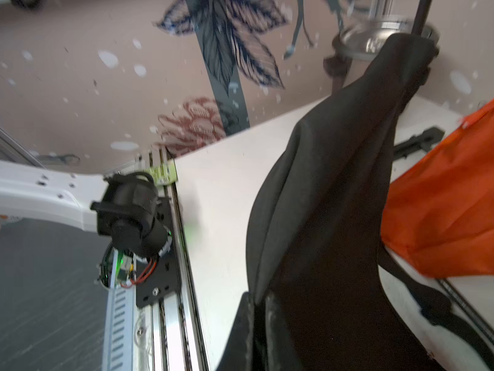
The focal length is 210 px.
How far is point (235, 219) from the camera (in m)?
0.421
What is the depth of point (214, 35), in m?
0.511
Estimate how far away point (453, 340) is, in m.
0.256
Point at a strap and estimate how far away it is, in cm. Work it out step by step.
Position in the image: (434, 304)
Opposite edges: (428, 321), (449, 299)
Span in the image = sqrt((449 - 428)^2 + (321 - 299)^2) = 30 px
Real span: about 4.0 cm
Distance from the camera = focal length * real span / span in the image = 210 * 4.0 / 30 = 28.0 cm
